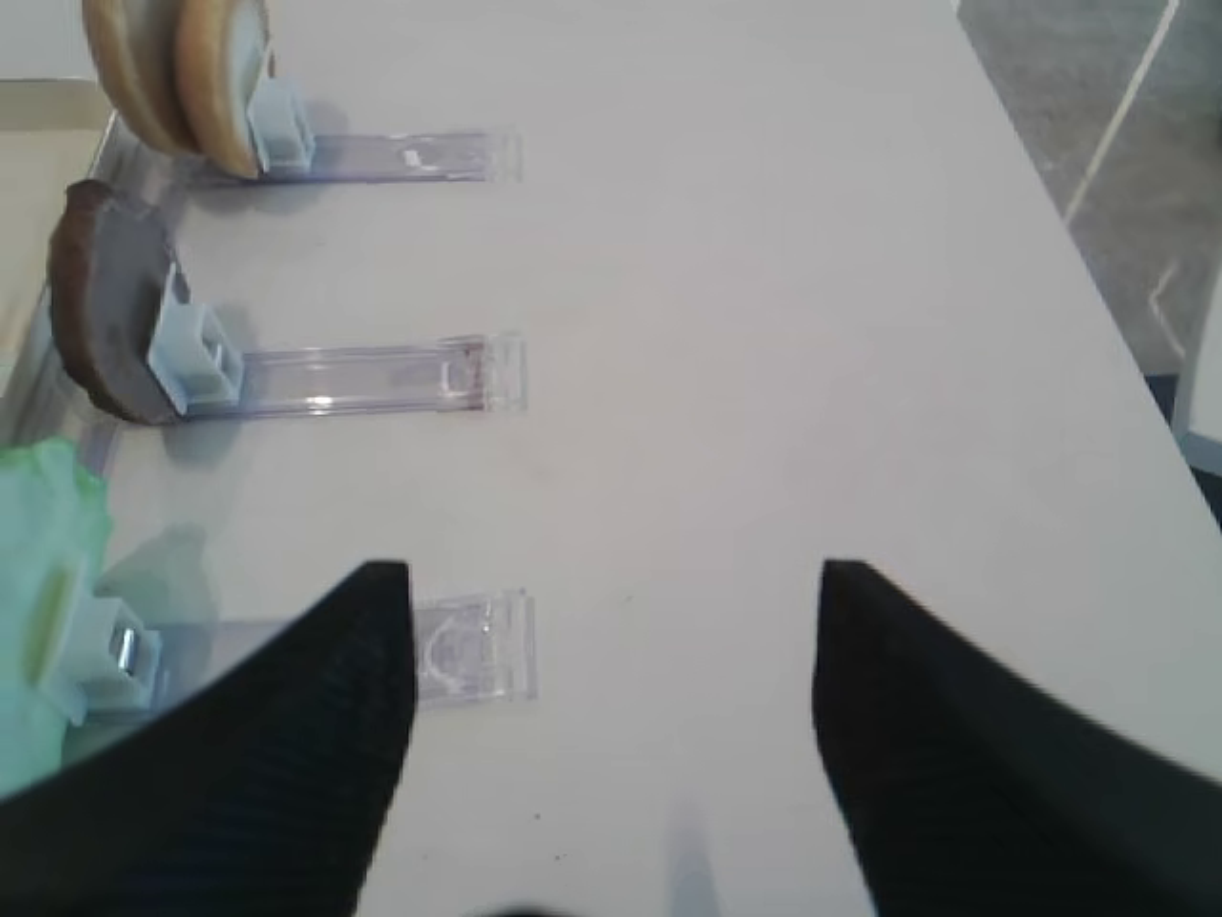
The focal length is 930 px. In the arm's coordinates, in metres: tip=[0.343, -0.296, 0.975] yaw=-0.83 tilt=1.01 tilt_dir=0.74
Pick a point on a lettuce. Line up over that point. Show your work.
Lettuce: pixel (39, 554)
Going straight down, the gripper lands at: (606, 902)
Offset right in the image ~ -0.171 m
Offset up in the image ~ 0.084 m
Image right, in the arm's axes = (cos(yaw), sin(yaw)) = (cos(-0.83), sin(-0.83)) = (0.675, -0.738)
Image up, in the arm's axes = (-sin(yaw), cos(yaw)) = (0.738, 0.675)
Move = offset right * image right + offset up * image up = -0.171 * (0.675, -0.738) + 0.084 * (0.738, 0.675) = (-0.053, 0.183) m
New position = tip + move = (0.343, -0.296) + (-0.053, 0.183) = (0.290, -0.113) m
Distance to move = sqrt((-0.053)**2 + 0.183**2) = 0.191 m
Already lined up (within 0.02 m)? 0.191 >= 0.02, so no
